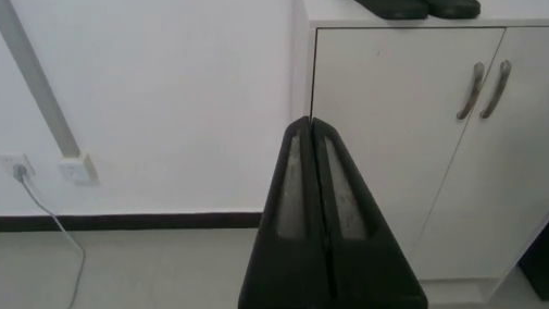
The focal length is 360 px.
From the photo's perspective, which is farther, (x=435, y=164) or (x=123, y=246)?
(x=123, y=246)

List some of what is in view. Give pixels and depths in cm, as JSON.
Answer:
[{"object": "handles", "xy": [476, 90], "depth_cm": 41.3}]

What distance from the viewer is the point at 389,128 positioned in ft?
1.492

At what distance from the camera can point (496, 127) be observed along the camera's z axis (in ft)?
1.523

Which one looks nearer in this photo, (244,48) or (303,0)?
(303,0)

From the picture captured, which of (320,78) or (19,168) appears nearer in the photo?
(320,78)

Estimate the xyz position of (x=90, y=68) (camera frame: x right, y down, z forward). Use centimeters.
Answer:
(-33.5, -15.8, 64.3)

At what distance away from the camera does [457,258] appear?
66.6 cm

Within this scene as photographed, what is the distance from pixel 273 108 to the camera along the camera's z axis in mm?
707

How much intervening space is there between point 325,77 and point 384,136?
0.124m

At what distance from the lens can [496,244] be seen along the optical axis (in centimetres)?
64.0

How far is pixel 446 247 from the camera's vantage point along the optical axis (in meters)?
0.640

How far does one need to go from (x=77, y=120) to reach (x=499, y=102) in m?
0.732

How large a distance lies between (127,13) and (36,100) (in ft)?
0.837

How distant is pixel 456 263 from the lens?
0.684 metres

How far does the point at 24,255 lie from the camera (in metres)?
0.876

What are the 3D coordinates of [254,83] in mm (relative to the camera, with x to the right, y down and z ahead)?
(-39, -135, 671)

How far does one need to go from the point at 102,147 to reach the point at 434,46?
668 millimetres
